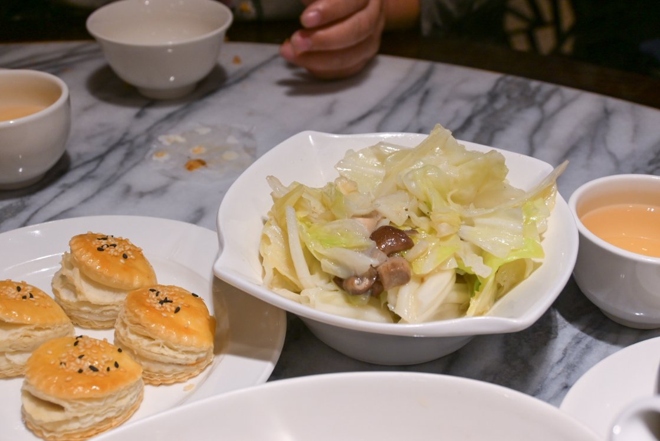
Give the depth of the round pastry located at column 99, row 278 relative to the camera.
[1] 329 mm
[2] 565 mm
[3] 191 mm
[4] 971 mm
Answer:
2
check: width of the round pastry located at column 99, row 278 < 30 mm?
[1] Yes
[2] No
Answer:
2
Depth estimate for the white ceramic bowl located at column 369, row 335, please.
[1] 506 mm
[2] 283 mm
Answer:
1
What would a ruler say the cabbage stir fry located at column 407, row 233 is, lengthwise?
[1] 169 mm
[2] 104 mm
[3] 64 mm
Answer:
1
